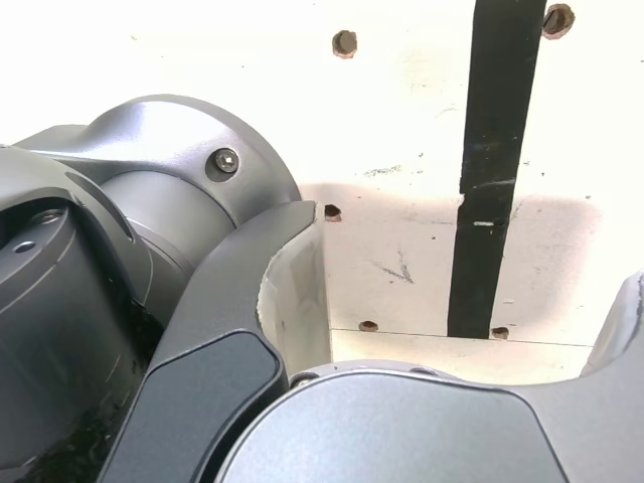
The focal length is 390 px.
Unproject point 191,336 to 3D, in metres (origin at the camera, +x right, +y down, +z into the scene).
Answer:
(-0.024, 0.018, 0.075)

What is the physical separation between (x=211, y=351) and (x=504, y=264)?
141 mm

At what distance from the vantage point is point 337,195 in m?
0.165

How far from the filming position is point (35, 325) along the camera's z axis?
0.253ft

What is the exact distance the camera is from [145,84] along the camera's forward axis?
5.96 inches

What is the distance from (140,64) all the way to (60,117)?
4.9 cm

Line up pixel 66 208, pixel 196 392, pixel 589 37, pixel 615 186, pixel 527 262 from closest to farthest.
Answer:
1. pixel 196 392
2. pixel 66 208
3. pixel 589 37
4. pixel 615 186
5. pixel 527 262

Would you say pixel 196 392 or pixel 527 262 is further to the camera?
pixel 527 262

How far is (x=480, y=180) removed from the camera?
150 millimetres

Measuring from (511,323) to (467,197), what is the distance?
0.244ft

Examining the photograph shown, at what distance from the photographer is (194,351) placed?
0.235 feet

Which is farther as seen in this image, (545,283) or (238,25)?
(545,283)

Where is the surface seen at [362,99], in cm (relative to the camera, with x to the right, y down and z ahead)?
(1.6, -5.1, 14.0)

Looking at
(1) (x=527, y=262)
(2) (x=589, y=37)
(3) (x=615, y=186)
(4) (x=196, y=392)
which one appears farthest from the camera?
(1) (x=527, y=262)

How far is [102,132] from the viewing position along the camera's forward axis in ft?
0.489

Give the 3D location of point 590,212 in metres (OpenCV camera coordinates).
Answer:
(0.104, -0.011, 0.149)

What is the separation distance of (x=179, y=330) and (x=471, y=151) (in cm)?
11.8

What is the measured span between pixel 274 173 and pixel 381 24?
6.4 cm

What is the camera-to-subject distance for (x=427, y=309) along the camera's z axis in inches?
7.58

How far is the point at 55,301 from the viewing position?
80 millimetres

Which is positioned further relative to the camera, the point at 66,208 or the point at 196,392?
the point at 66,208

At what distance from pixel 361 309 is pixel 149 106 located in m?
0.132

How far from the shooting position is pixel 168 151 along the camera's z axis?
0.145 meters
